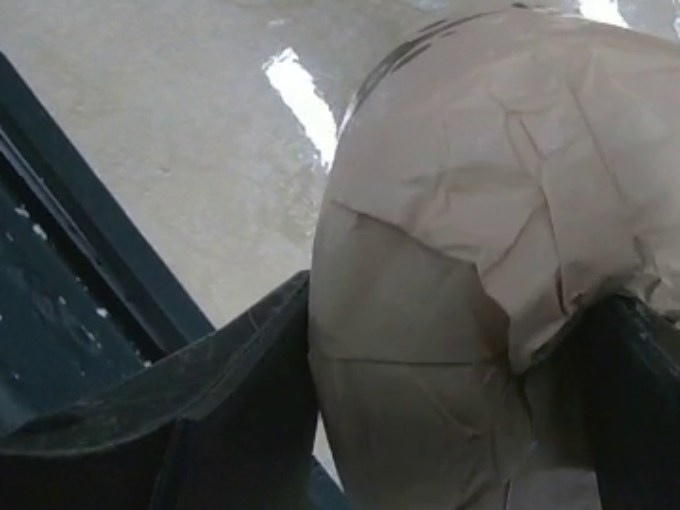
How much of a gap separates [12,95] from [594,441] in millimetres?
194

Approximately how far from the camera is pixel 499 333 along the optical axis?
0.383 ft

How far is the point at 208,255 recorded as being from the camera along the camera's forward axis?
24.5 cm

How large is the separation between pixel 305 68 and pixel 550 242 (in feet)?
0.41

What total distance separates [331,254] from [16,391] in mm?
181

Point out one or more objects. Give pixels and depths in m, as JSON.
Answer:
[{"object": "beige roll", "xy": [594, 240], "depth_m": 0.114}]

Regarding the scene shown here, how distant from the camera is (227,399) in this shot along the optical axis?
9.0 centimetres

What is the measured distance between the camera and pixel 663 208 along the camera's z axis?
0.11m

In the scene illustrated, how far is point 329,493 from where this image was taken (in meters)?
0.27

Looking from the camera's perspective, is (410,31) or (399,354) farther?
(410,31)

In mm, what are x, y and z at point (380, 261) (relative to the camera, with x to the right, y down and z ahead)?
(7, 1, 118)

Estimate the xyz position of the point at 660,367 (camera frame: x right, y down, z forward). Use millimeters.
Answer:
(40, 14, 89)

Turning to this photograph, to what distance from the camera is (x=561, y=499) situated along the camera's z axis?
12.7cm

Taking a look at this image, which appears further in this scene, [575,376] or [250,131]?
[250,131]

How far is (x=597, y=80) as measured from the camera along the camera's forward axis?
0.377ft

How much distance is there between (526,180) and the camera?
0.373 feet

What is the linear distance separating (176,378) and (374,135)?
0.05m

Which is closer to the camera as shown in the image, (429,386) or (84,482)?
(84,482)
